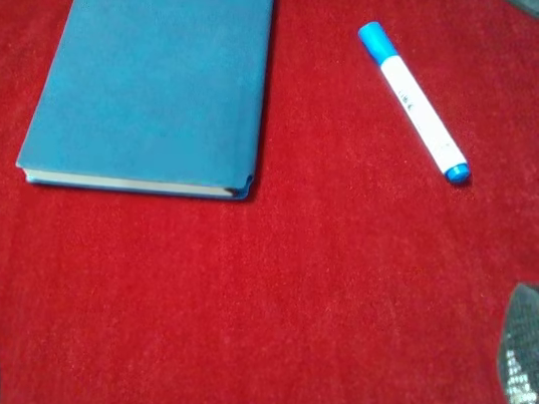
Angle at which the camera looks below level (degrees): 59°
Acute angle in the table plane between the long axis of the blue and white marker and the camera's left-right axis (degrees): 70°
